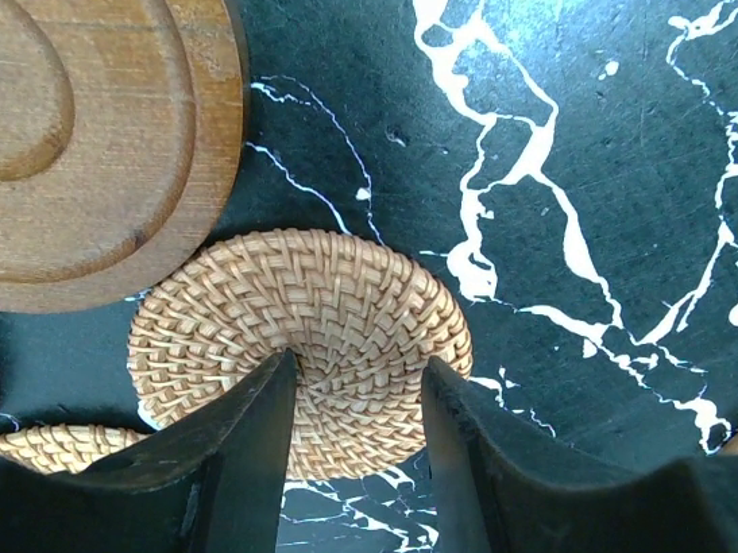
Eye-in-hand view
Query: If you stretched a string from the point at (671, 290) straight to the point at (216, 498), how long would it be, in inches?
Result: 5.4 in
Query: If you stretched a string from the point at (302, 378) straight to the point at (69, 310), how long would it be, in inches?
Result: 2.5 in
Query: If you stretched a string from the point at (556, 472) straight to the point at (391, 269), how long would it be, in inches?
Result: 3.0 in
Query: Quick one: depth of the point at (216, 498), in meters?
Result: 0.071 m
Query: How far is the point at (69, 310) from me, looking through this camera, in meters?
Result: 0.129 m
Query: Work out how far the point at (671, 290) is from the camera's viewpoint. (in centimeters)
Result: 15.2 cm
